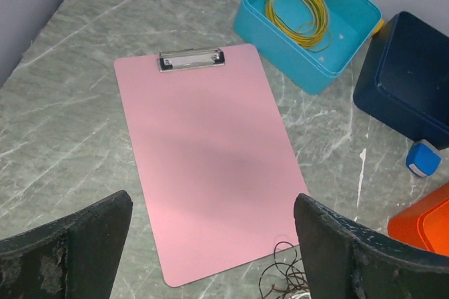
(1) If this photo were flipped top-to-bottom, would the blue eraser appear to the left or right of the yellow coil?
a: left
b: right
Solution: b: right
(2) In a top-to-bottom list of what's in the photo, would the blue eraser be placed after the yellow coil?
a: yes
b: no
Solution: a: yes
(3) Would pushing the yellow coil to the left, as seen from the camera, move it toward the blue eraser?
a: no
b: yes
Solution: a: no
